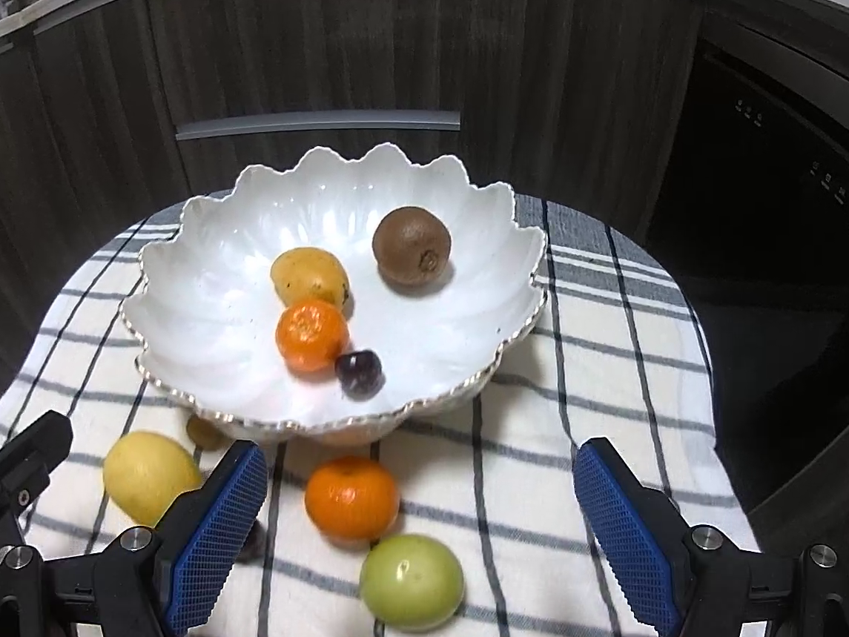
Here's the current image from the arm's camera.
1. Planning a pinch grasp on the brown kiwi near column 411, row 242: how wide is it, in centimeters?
About 5.8 centimeters across.
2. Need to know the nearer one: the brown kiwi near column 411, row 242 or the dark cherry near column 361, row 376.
The dark cherry is closest.
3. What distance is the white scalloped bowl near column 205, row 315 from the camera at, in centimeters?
32.1 centimeters.
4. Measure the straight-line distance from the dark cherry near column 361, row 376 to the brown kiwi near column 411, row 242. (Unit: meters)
It comes to 0.105 meters.
